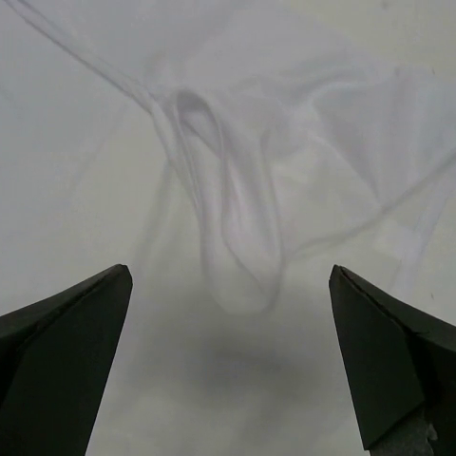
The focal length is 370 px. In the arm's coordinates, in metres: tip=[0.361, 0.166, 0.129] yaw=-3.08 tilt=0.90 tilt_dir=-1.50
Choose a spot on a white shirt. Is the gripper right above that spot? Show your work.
White shirt: pixel (237, 229)
Going straight down, the gripper lands at: (237, 258)
Gap right in the picture ≈ 0.000 m
Gap up in the picture ≈ 0.021 m
Picture right, in the arm's axes = (cos(yaw), sin(yaw)) = (cos(-3.08), sin(-3.08)) = (-0.998, -0.062)
Picture up, in the arm's axes = (-sin(yaw), cos(yaw)) = (0.062, -0.998)
Move = gap right × picture right + gap up × picture up = 0.000 × (-0.998, -0.062) + 0.021 × (0.062, -0.998) = (0.001, -0.021) m
Goal = tip + move = (0.361, 0.166) + (0.001, -0.021) = (0.362, 0.145) m
Length of the move = √(0.001² + (-0.021)²) = 0.021 m
Lined up (within 0.02 m)? 0.021 ≥ 0.02, so no
